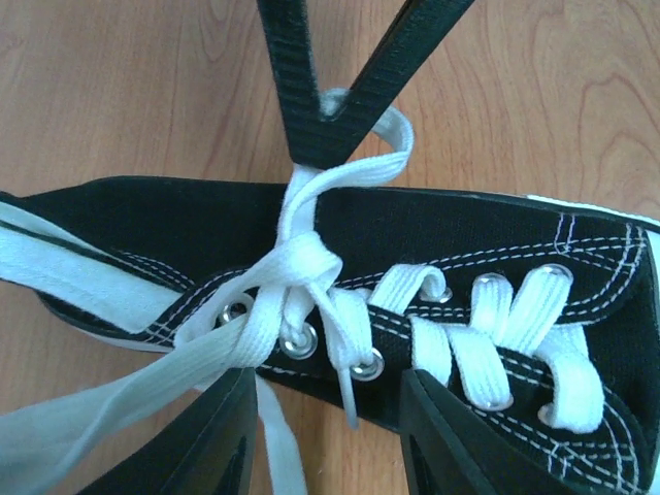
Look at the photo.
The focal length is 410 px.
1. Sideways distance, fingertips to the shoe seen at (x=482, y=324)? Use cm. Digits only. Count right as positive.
3.7
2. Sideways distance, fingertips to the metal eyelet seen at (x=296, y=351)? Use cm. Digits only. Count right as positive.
-0.8
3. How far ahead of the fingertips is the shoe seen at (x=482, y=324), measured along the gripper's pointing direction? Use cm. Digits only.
0.9
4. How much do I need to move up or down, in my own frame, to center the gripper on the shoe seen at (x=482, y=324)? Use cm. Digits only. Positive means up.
1.4
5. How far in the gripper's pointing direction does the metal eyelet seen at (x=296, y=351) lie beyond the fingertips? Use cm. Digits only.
0.7
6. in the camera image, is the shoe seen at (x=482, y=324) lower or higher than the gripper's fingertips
higher
